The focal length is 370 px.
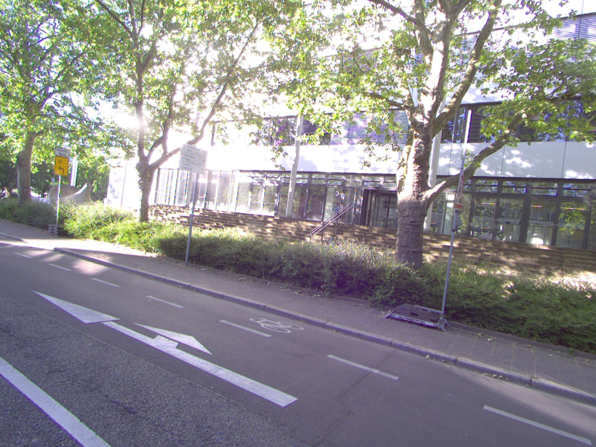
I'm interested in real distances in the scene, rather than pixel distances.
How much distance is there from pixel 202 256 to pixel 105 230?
517 centimetres

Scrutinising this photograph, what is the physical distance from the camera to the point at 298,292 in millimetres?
9038

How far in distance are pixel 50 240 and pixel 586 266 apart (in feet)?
63.1

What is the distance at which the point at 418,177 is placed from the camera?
8.67 metres

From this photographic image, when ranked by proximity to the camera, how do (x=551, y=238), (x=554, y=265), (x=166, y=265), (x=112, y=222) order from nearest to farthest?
1. (x=166, y=265)
2. (x=554, y=265)
3. (x=112, y=222)
4. (x=551, y=238)

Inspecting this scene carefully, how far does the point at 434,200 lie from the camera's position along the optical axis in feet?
28.5

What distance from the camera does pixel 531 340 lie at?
674 centimetres

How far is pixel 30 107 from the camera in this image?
1619 cm

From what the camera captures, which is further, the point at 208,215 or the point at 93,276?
the point at 208,215

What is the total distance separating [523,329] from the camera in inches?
272

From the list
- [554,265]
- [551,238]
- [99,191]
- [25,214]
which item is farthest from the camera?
[99,191]

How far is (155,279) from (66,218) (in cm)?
915

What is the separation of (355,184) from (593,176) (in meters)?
14.5

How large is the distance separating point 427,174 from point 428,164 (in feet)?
0.74

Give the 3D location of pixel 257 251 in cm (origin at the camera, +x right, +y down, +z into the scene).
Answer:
(-118, 80, 1075)

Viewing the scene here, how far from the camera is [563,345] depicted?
260 inches

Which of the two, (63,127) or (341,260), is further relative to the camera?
(63,127)

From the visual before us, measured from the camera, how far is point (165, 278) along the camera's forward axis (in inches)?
359

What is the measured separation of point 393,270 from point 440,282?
1.19m

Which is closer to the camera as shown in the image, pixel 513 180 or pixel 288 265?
pixel 288 265

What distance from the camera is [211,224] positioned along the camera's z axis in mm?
20970

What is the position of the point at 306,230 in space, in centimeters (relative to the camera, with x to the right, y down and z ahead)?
(42, 34, 1843)

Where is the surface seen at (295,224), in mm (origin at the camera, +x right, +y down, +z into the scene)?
(-107, 59, 19192)
